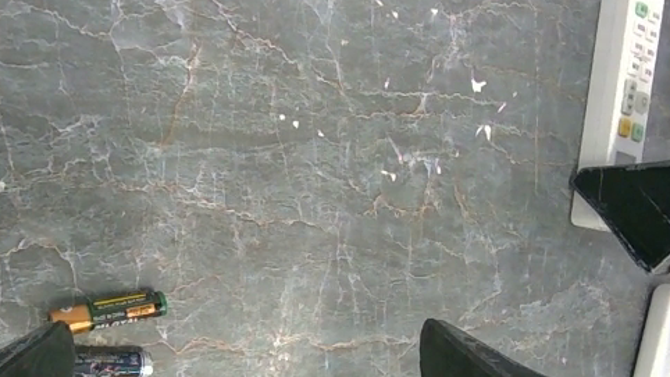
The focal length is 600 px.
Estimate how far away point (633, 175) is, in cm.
32.9
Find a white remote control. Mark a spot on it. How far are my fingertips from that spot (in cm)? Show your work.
Where the fingertips would meet: pixel (244, 337), depth ≈ 14.9 cm
White remote control: pixel (626, 34), depth ≈ 34.9 cm
Forward = object depth - fingertip depth = 34.9 - 14.9 = 20.0 cm
Right of the fingertips ≈ 22.1 cm
Down from the fingertips ≈ -15.2 cm
Total distance = sqrt(forward^2 + right^2 + down^2) = sqrt(20.0^2 + 22.1^2 + (-15.2)^2) = 33.5 cm
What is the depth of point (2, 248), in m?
0.20
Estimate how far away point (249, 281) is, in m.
0.25
